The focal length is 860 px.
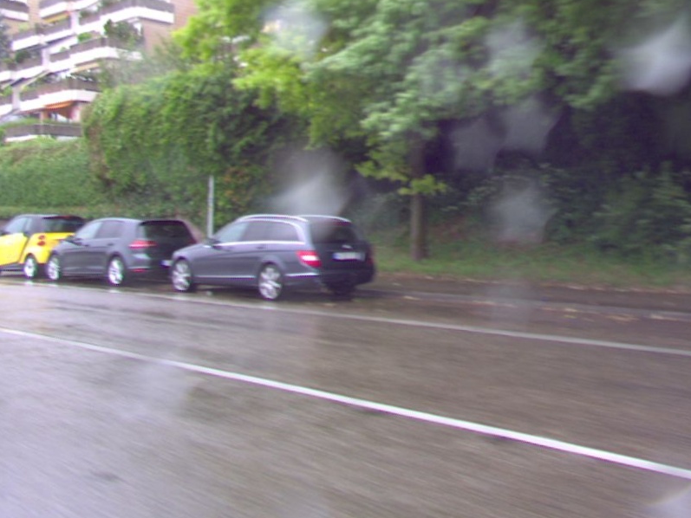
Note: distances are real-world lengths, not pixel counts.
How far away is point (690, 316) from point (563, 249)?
788 centimetres

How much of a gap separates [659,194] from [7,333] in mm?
11629

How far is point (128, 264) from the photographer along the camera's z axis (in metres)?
19.0

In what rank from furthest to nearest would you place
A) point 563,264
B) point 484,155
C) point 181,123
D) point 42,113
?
point 42,113
point 484,155
point 181,123
point 563,264

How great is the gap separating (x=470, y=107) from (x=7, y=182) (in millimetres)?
21538

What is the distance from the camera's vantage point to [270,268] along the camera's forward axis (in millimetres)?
15173

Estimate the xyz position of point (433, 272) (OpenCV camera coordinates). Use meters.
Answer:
(1.94, 0.29, 18.98)

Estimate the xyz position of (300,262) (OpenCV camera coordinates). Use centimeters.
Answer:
(-68, 5, 1476)

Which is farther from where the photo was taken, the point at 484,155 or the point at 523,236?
the point at 484,155

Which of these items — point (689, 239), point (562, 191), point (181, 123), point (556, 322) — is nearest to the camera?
point (556, 322)

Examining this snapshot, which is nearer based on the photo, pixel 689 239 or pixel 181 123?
pixel 689 239

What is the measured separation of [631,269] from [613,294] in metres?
2.45

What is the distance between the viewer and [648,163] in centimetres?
1782

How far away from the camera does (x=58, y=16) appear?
6946 cm

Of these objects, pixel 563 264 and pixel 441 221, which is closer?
pixel 563 264

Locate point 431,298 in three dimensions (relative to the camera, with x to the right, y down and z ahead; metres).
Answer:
(1.56, 0.68, 15.46)

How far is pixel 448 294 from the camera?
15.7m

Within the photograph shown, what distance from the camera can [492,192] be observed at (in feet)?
75.3

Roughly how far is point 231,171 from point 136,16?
36693 millimetres

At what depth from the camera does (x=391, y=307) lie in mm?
13934

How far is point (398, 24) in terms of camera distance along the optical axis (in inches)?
559

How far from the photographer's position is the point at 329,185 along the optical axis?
81.3 feet

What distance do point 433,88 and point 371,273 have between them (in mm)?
3577
